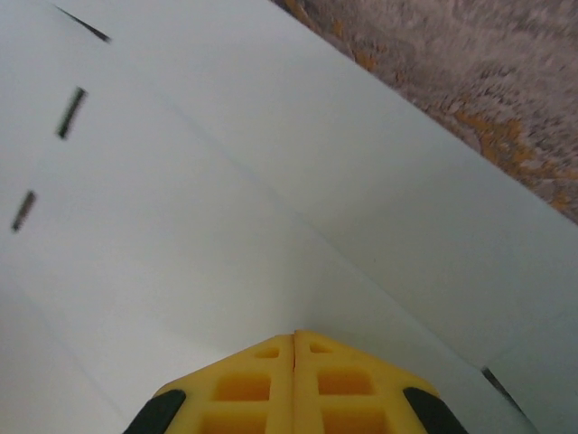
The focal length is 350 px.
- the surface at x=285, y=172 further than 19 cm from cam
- no
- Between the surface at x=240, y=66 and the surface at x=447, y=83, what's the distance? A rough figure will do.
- 6 cm
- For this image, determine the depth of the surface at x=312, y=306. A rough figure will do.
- 10 cm
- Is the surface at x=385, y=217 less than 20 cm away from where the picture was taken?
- yes
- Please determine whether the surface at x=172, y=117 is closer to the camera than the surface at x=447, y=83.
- no
